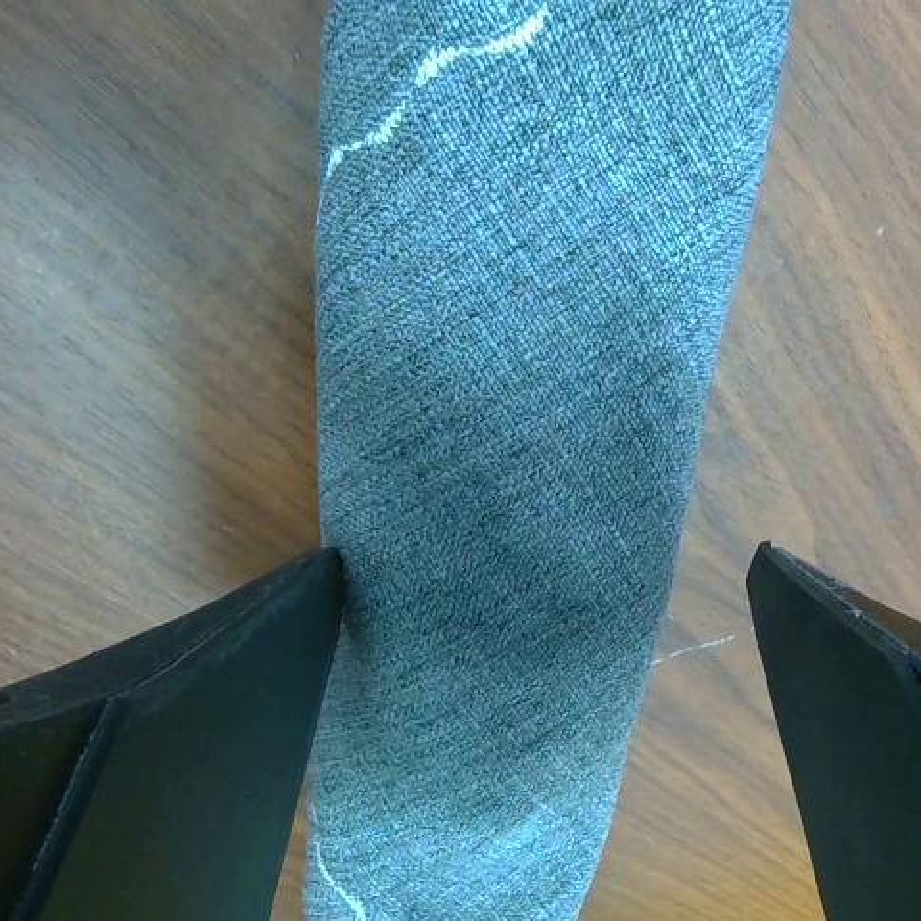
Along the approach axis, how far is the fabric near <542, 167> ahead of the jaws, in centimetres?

2.4 cm

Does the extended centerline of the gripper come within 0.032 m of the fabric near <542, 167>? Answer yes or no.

No

